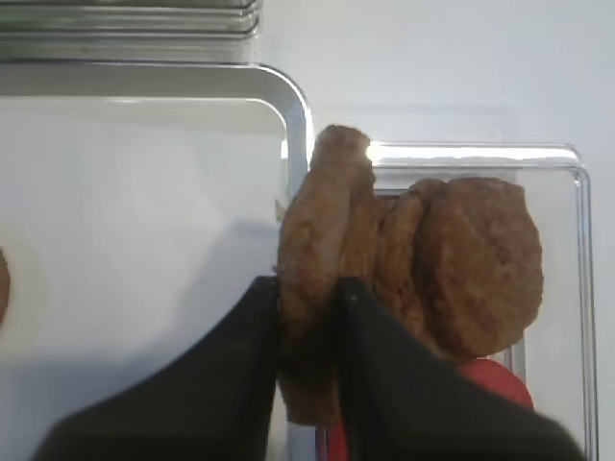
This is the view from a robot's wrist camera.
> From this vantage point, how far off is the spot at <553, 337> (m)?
0.279
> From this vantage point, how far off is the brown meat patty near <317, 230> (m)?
0.111
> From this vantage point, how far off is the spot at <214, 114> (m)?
0.257
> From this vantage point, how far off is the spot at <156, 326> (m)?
0.247
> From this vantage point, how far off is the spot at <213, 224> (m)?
0.254
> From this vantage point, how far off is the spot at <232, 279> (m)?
0.253
